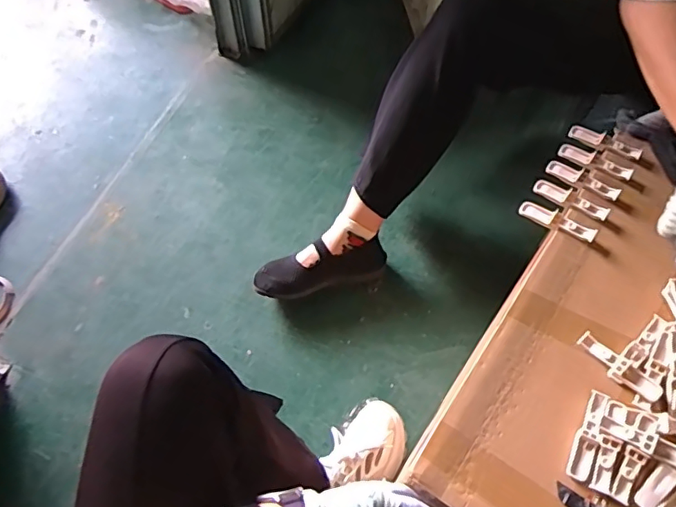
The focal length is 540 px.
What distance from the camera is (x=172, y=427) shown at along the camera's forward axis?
50.9 cm

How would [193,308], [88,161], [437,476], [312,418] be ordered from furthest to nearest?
[88,161] > [193,308] > [312,418] > [437,476]

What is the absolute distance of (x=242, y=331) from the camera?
3.260 ft

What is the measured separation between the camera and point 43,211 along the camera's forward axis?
1.07m

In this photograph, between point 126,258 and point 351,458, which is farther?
point 126,258

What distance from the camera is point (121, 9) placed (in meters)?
1.29

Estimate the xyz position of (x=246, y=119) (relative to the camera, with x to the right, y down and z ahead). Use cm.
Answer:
(-19.9, -28.9, 119.8)

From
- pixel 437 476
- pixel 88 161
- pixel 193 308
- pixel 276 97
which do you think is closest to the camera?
pixel 437 476

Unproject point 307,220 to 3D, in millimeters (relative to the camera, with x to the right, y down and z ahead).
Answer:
(-61, -64, 1098)

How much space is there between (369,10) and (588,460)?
1172 mm

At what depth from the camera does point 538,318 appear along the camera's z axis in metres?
0.64

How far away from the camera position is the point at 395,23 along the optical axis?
52.86 inches

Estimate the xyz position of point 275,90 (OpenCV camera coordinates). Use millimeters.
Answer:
(-138, -364, 1239)

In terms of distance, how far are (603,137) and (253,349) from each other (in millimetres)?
665

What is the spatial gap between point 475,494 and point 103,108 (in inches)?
41.40

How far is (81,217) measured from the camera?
3.532ft

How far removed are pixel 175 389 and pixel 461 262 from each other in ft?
2.25

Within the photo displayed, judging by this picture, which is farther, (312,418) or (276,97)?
(276,97)

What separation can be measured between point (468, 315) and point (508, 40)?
0.57m

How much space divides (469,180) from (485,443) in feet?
2.32

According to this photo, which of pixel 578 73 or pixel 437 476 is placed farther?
pixel 578 73

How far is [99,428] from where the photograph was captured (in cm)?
51.0

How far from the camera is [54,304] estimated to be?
3.246 feet
